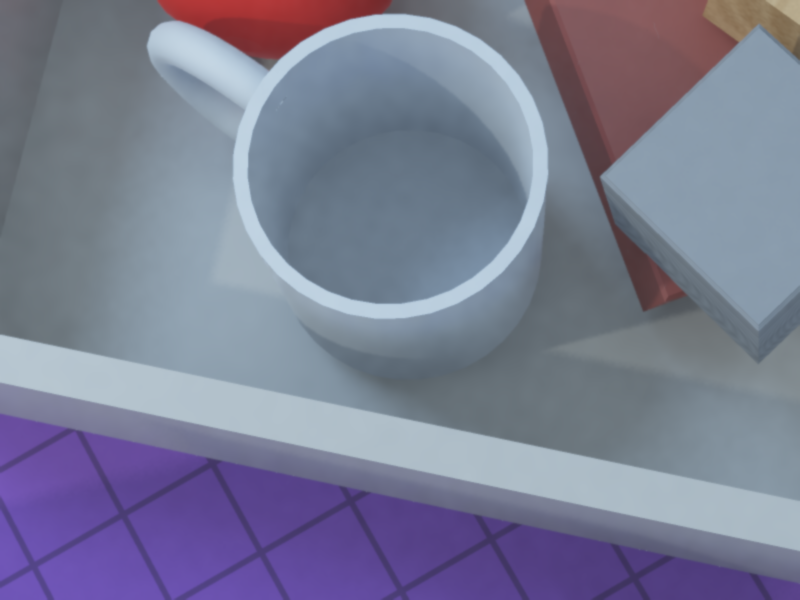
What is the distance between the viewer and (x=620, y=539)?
0.432 meters

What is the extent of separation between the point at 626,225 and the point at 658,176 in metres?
0.032

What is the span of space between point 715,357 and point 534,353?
44mm

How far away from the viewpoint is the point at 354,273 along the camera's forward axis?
45.7 centimetres

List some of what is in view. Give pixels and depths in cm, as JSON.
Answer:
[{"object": "mug", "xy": [381, 183], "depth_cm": 46.1}]

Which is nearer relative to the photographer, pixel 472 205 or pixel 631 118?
pixel 631 118

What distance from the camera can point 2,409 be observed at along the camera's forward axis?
1.475 ft

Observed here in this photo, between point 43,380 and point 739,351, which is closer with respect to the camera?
point 43,380

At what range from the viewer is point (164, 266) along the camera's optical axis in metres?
0.464

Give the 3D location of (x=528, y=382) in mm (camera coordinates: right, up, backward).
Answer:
(31, -20, -453)

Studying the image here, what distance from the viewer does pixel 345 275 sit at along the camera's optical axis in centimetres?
45.7

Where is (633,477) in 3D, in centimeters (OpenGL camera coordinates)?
(4.7, -3.6, -37.5)

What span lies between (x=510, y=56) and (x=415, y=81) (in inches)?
2.05

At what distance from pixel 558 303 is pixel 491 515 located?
2.16 inches

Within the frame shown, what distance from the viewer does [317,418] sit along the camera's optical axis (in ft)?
1.252

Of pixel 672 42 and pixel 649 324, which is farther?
pixel 649 324

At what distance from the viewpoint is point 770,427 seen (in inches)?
17.63

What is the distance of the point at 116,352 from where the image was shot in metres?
0.461
